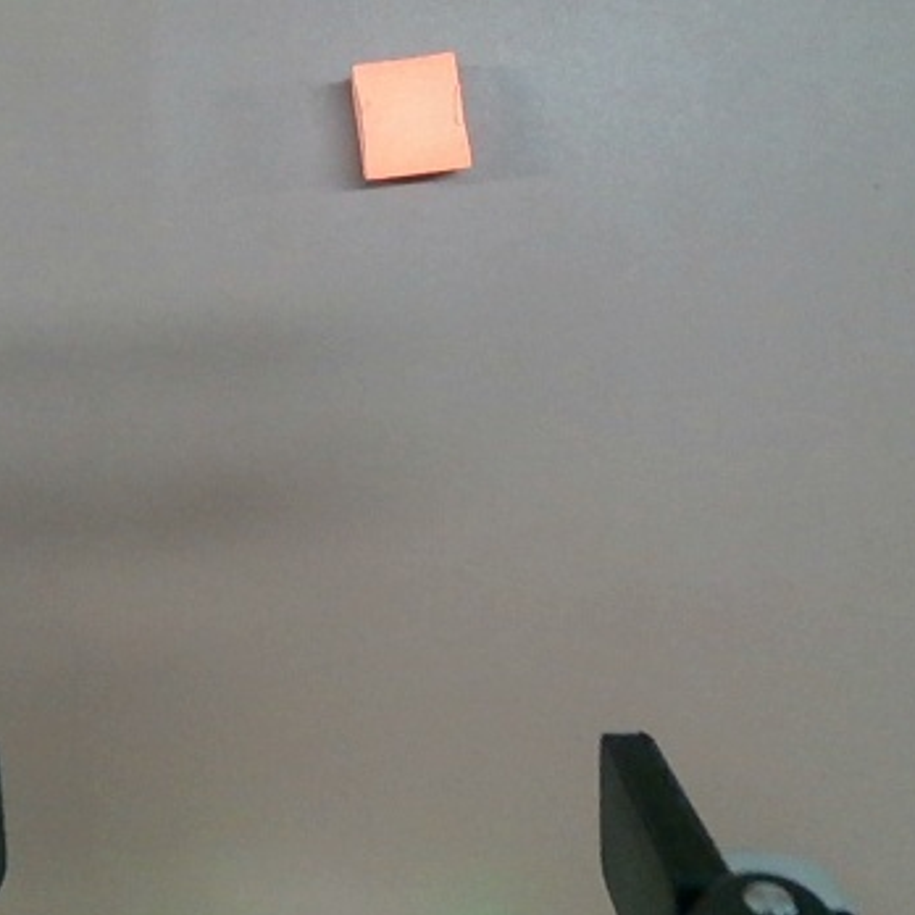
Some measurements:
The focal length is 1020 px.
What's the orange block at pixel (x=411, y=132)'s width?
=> Roughly 0.057 m.
